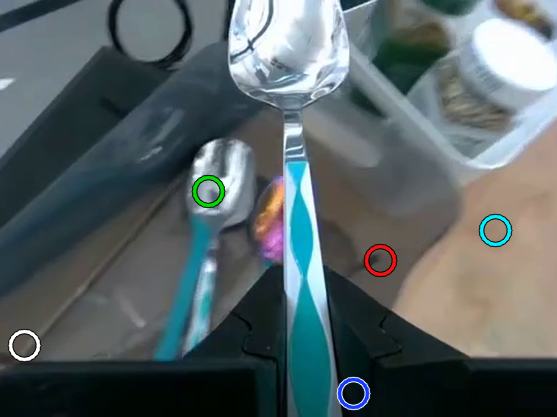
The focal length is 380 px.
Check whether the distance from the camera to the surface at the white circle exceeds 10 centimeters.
Yes

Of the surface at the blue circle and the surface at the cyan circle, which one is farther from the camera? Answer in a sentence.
Measured from the camera, the farther of the surface at the cyan circle and the surface at the blue circle is the surface at the cyan circle.

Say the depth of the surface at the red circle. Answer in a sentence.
The surface at the red circle appears at a camera distance of 24.5 centimeters.

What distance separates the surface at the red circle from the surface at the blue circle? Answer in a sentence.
The estimated distance from the surface at the blue circle to the surface at the red circle is 18.4 centimeters.

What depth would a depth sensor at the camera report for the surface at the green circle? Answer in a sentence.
From the viewpoint of this photo, the surface at the green circle is 21.2 centimeters away.

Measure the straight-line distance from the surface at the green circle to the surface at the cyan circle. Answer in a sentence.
The distance of the surface at the green circle from the surface at the cyan circle is about 21.2 centimeters.

